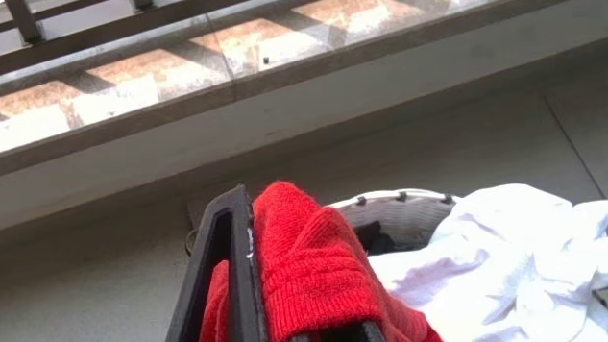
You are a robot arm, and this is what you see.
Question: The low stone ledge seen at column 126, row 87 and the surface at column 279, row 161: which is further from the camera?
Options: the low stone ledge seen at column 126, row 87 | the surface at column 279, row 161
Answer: the surface at column 279, row 161

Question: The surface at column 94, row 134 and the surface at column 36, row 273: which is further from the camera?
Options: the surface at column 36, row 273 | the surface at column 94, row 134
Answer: the surface at column 36, row 273

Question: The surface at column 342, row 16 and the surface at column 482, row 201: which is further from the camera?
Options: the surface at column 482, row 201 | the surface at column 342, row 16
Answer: the surface at column 342, row 16

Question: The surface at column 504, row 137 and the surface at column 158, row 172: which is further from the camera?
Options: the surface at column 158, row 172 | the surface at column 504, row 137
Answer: the surface at column 504, row 137

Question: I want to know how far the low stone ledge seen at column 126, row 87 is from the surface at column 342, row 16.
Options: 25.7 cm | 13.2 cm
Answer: 25.7 cm

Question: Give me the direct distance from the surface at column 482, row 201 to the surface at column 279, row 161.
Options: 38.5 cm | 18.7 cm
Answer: 38.5 cm

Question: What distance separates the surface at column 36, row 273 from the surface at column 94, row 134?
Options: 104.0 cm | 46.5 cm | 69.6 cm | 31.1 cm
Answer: 31.1 cm

